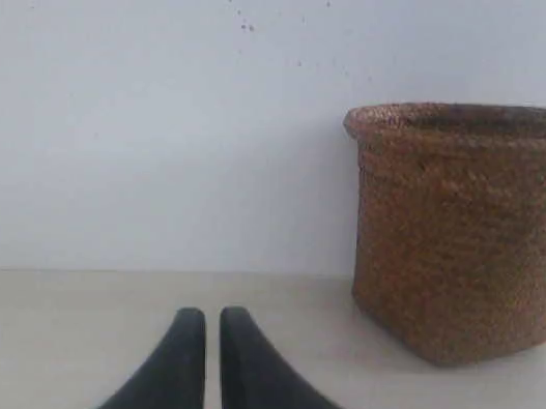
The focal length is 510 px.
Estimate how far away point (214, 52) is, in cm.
60.1
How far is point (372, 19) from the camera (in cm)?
58.5
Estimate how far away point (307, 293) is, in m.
0.67
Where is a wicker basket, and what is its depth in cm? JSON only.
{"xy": [454, 229], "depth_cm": 45.9}
